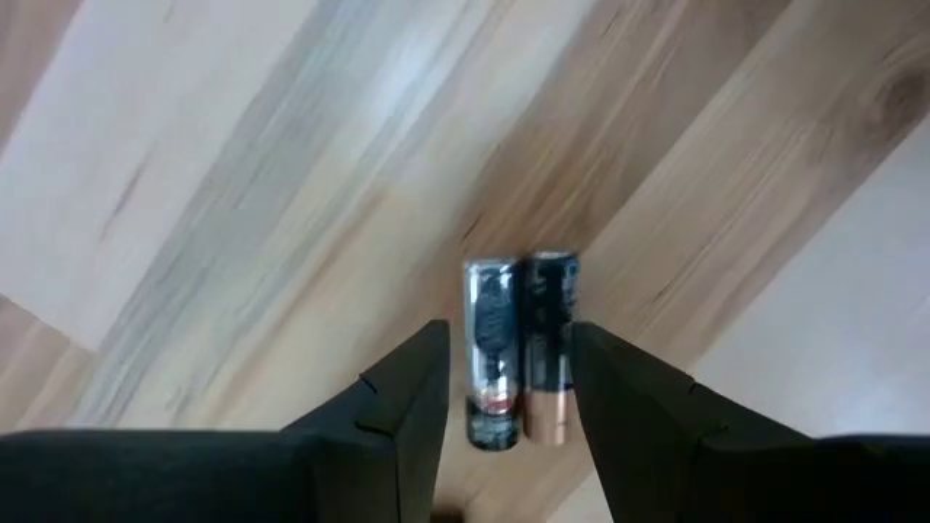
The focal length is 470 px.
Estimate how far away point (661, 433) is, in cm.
6.5
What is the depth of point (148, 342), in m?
0.128
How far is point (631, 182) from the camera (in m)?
0.116
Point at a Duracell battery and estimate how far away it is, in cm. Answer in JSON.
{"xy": [550, 268], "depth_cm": 11.4}
